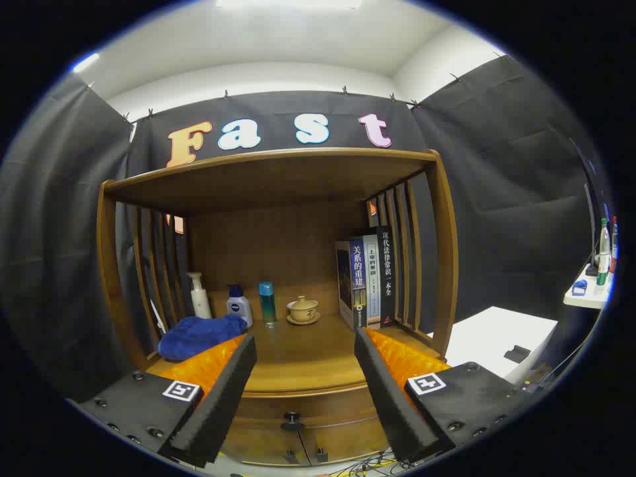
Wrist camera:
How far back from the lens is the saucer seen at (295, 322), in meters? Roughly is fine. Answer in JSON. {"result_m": 0.54}
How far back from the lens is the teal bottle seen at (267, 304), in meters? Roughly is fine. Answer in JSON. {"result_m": 0.54}
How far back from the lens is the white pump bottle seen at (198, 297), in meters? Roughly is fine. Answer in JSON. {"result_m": 0.50}
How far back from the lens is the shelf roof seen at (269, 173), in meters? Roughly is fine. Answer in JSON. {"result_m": 0.33}
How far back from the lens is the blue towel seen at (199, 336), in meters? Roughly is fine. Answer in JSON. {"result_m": 0.35}
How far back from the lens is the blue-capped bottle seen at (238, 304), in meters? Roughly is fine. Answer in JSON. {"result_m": 0.52}
